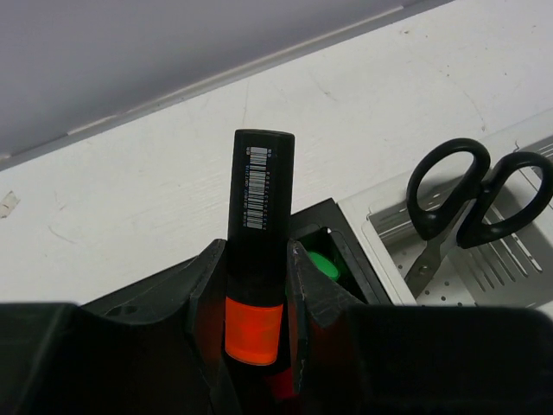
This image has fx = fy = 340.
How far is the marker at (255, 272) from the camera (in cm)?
13.8
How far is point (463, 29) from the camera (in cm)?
39.8
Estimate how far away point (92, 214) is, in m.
0.357
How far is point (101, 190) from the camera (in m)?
0.368
